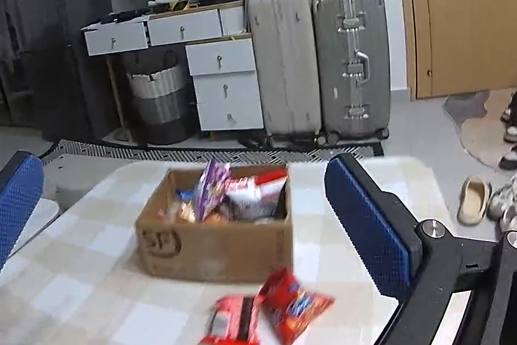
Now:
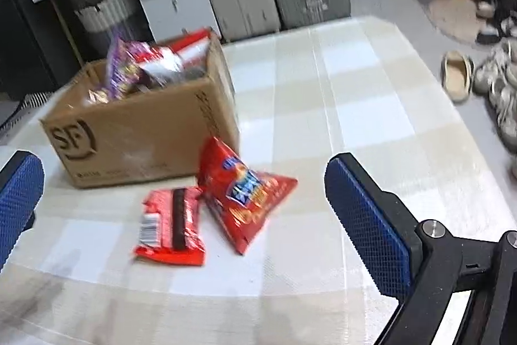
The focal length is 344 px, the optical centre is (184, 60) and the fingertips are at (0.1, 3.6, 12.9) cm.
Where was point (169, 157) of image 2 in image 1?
[237, 268]
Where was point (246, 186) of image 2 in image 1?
[301, 305]
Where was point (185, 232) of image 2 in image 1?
[249, 330]
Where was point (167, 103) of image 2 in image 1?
[252, 234]
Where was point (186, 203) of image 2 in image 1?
[253, 309]
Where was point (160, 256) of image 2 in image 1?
out of view
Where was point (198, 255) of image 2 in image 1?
out of view
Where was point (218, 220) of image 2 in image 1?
[272, 322]
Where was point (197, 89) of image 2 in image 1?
[279, 228]
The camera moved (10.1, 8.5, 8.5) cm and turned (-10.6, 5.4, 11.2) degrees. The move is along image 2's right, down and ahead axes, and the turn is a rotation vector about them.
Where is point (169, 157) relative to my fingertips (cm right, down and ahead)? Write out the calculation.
Match in image 1: (237, 268)
Lens distortion: too large to triangulate
Estimated depth ≈ 38.7 cm
Right of the camera ≈ -1.7 cm
Down from the camera ≈ 11.2 cm
Offset = (right, down, depth) - fingertips = (-1.7, 11.2, 38.7) - (0.1, 3.6, 12.9) = (-1.8, 7.6, 25.8) cm
Between the fingers? no
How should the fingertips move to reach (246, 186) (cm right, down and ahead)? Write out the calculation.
Match in image 1: (301, 305)
Lens distortion: too large to triangulate
Estimated depth ≈ 29.4 cm
Right of the camera ≈ 5.6 cm
Down from the camera ≈ 11.5 cm
Offset = (right, down, depth) - fingertips = (5.6, 11.5, 29.4) - (0.1, 3.6, 12.9) = (5.5, 7.9, 16.5) cm
Between the fingers? no
